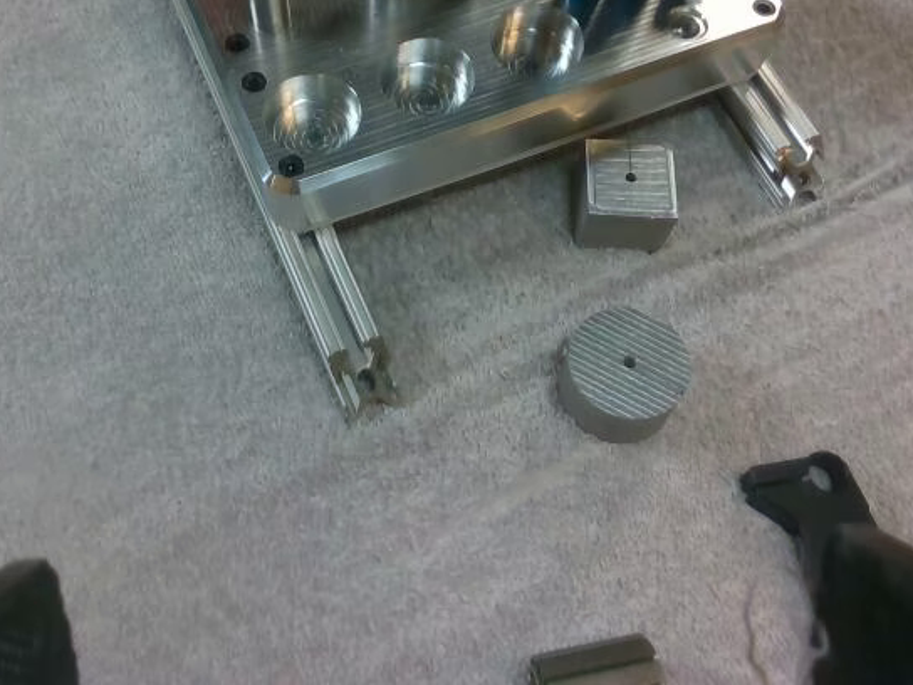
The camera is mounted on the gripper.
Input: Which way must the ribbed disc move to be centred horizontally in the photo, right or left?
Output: Left
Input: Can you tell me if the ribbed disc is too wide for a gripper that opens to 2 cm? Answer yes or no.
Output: Yes
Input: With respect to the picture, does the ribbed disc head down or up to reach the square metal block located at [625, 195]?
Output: Up
